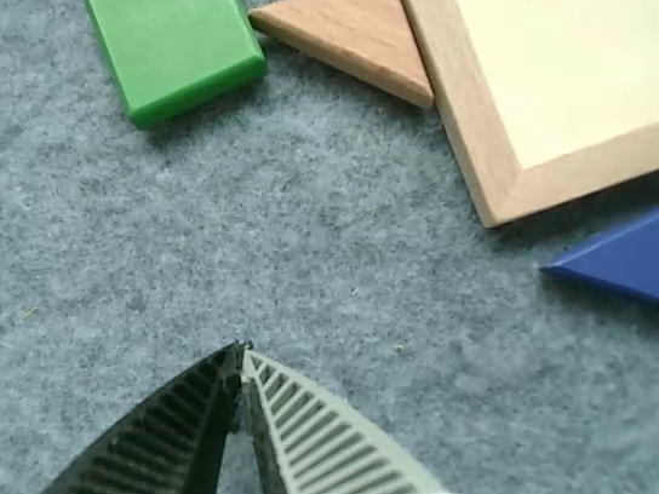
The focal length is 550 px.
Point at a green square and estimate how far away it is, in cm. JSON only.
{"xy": [181, 46], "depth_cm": 13.0}
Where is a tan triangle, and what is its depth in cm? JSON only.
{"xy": [356, 30], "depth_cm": 12.6}
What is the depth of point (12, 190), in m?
0.143
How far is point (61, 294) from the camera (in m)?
0.140
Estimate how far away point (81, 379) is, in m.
0.138
